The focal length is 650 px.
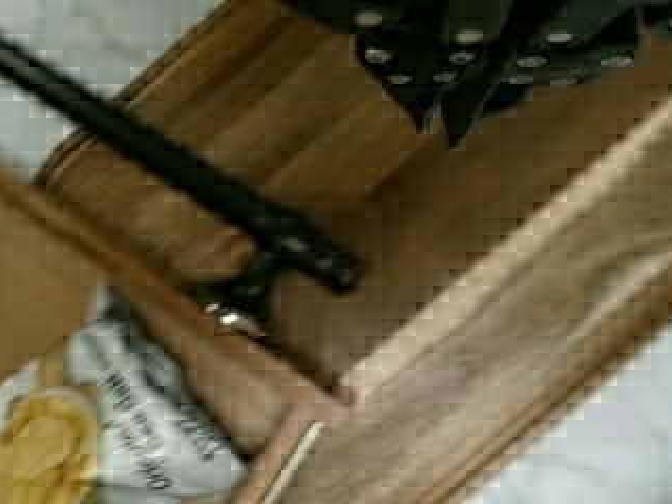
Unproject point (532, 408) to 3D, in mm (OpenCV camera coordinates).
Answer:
(106, 85, 357)

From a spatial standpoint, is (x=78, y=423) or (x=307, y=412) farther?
(x=78, y=423)

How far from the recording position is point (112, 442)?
0.309 meters

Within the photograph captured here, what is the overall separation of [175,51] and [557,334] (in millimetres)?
285

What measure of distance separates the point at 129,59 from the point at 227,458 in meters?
0.257

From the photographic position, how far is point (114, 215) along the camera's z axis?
39.2 centimetres

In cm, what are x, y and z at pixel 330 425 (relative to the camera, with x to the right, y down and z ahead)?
(-0.2, 7.3, 27.5)

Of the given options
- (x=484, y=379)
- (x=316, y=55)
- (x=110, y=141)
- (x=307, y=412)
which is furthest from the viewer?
(x=316, y=55)

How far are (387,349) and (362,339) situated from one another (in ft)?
0.050

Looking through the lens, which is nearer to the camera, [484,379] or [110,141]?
[110,141]

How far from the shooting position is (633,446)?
358 mm

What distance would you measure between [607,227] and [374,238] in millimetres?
128

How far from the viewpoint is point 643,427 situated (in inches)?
14.12

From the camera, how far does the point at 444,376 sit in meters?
0.361

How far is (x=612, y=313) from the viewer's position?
35.9 cm

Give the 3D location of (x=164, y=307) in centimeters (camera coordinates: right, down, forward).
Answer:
(-7.8, 2.5, 29.2)

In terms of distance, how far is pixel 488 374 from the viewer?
36.0 cm

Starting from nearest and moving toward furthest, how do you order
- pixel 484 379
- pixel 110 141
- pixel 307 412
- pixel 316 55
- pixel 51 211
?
1. pixel 307 412
2. pixel 51 211
3. pixel 110 141
4. pixel 484 379
5. pixel 316 55

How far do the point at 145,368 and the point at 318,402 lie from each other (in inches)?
4.00

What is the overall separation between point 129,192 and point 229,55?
4.15 inches

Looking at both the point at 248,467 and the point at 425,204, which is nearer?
the point at 248,467

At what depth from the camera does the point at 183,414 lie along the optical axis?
1.047 feet

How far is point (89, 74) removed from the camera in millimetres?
414
